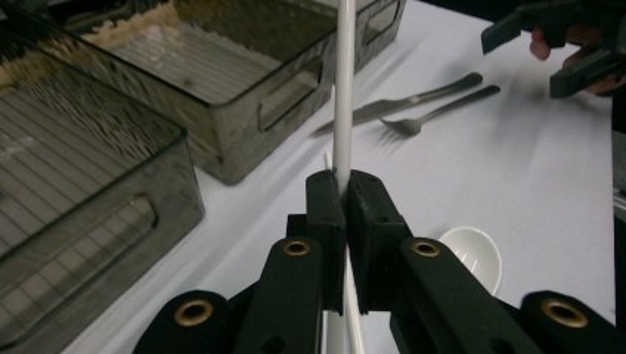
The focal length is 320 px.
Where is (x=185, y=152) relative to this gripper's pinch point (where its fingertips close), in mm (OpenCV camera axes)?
(-81, -21, 64)

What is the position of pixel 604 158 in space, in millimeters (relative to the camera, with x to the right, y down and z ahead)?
(275, -18, 301)

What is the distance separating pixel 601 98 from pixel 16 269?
0.525 meters

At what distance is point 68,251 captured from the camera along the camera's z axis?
20.1cm

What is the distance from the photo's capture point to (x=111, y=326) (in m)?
0.180

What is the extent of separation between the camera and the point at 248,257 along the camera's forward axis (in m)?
0.213

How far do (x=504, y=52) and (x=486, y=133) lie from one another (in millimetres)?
182

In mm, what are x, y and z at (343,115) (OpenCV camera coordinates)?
(10, -22, 112)

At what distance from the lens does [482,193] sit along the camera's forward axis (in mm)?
262

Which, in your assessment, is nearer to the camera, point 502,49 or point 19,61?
point 19,61

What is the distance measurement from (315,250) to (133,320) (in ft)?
0.552

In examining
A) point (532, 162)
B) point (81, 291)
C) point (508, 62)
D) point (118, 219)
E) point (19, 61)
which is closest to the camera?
point (81, 291)

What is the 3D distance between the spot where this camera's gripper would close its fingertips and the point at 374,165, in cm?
16.7

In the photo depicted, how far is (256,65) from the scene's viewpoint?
354 millimetres

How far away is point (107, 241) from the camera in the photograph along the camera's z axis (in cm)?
20.7

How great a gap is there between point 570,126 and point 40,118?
0.505 metres

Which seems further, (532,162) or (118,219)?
(532,162)

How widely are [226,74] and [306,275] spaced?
12.63 inches

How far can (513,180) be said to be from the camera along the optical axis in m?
0.274

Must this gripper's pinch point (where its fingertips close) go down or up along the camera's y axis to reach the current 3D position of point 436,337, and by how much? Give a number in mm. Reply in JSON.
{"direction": "down", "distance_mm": 19}

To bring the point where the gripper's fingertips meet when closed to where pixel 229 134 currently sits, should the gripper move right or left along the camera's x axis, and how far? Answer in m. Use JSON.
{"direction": "left", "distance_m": 0.065}

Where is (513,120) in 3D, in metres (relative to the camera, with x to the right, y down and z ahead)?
(0.206, -0.059, 0.328)

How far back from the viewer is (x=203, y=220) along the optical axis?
22.8 cm

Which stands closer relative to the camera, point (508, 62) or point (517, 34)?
point (517, 34)

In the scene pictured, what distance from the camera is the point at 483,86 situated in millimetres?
363

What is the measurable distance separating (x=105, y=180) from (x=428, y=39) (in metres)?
0.409

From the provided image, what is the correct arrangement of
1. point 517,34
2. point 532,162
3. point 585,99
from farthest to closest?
1. point 585,99
2. point 517,34
3. point 532,162
